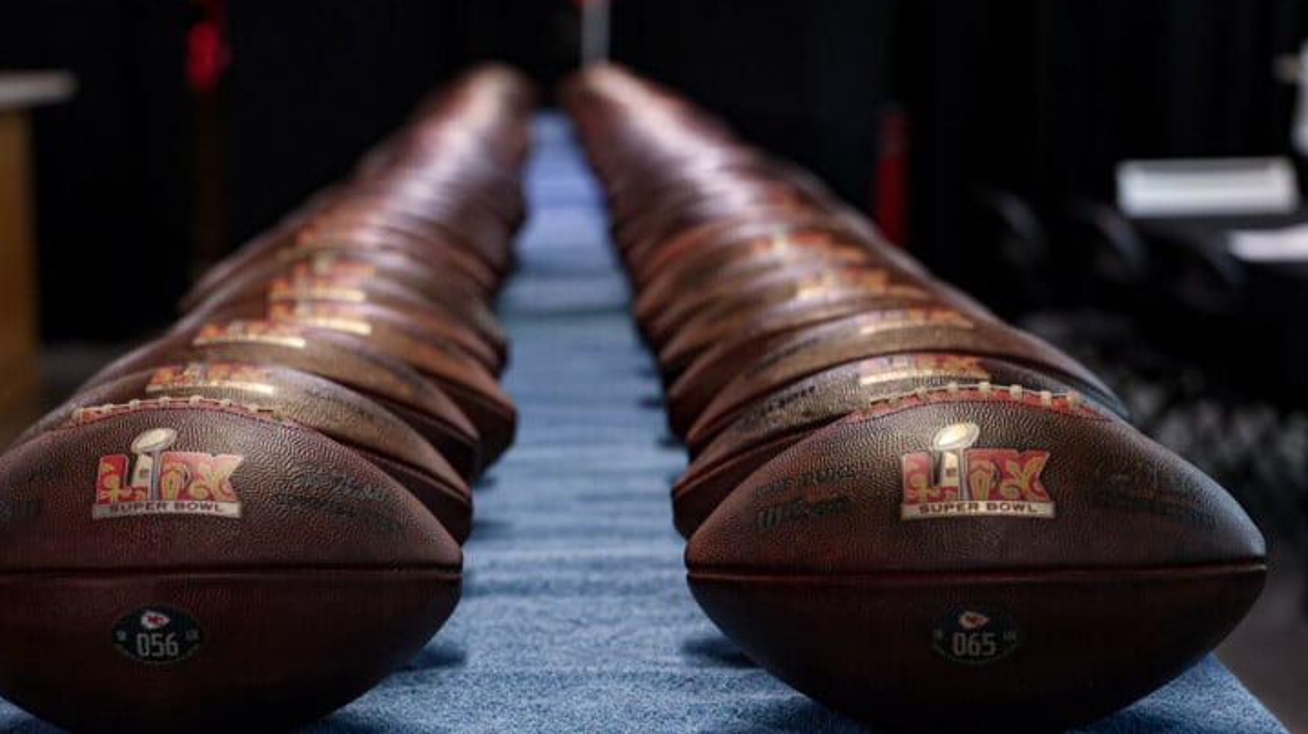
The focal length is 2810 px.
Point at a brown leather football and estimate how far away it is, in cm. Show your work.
Pixel: (977, 563)
Endpoints: (687, 563), (1261, 563)
Size in the image = 1261 - 687 = 574 px
Actual size ≈ 28.0 cm
Distance = focal length · actual size / size in the image = 2810 · 28.0 / 574 = 137.1 cm
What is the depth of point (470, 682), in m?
1.532
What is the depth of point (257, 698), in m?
1.387
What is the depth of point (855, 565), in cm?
136.5
